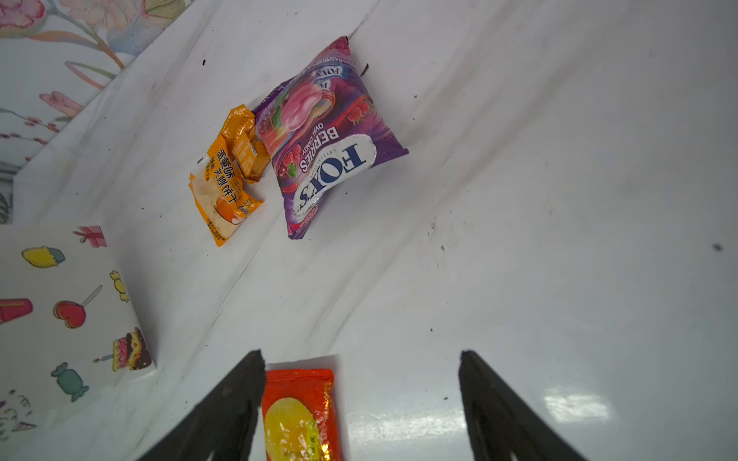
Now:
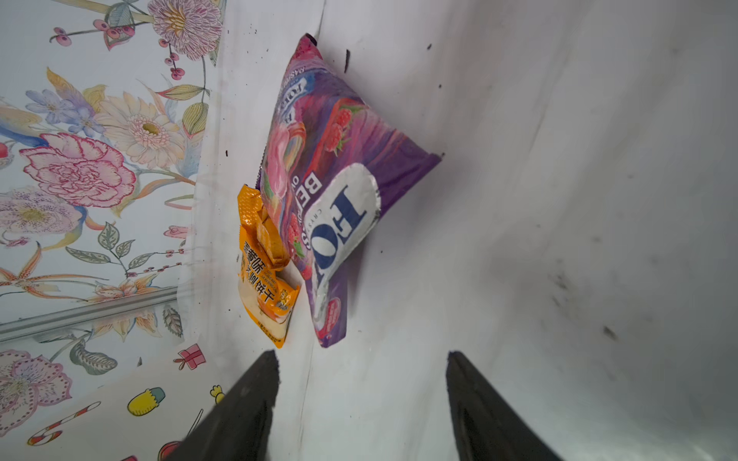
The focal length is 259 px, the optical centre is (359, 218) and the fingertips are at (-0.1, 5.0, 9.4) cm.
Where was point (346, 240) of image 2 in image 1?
[348, 171]
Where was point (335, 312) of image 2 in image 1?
[311, 216]
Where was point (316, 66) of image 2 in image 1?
[349, 63]
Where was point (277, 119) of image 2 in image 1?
[310, 79]
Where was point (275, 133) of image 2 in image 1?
[305, 86]
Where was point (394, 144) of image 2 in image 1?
[387, 135]
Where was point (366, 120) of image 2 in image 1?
[377, 116]
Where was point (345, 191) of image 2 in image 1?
[355, 146]
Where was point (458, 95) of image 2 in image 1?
[420, 128]
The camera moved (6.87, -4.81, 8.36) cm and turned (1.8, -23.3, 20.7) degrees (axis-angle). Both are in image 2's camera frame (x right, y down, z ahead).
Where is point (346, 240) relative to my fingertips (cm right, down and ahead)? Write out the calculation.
Same point in image 1: (348, 171)
Lens distortion: small
With the camera's turn undone = (348, 171) rotated by (-1.8, 23.3, -20.7) degrees = (439, 165)
Parallax in x = 439 - 346 = 93 px
Pixels from centre = 439 - 359 = 80 px
Depth = (focal length · move right - pixels from centre · move ahead) / parallax = (259 · 6.87 - 80 · 8.36) / 93 = (1779.33 - 668.8) / 93 = 1110.53 / 93 = 11.9 cm
Right of the camera = (x - centre x) · depth / focal length = (346 - 359) · 11.9 / 259 = -0.6 cm
Down from the camera = (y - centre y) · depth / focal length = (240 - 218) · 11.9 / 259 = 1.0 cm
Offset = (right, down, depth) - fingertips = (-0.6, 1.0, 11.9) - (-0.1, 5.0, 9.4) = (-0.5, -4.0, 2.5) cm
Between the fingers? no
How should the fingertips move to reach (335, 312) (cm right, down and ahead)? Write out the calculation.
Same point in image 1: (311, 216)
Lens distortion: small
With the camera's turn undone = (311, 216) rotated by (-1.8, 23.3, -20.7) degrees = (419, 222)
Parallax in y = 222 - 312 = -90 px
Pixels from centre = 222 - 218 = 4 px
Depth = (focal length · move down - pixels from centre · move ahead) / parallax = (259 · (-4.81) - 4 · 8.36) / (-90) = (-1245.79 - 33.44) / (-90) = -1279.23 / (-90) = 14.2 cm
Right of the camera ≈ -1.3 cm
Down from the camera ≈ 4.9 cm
Offset = (right, down, depth) - fingertips = (-1.3, 4.9, 14.2) - (-0.1, 5.0, 9.4) = (-1.2, -0.1, 4.8) cm
Between the fingers? no
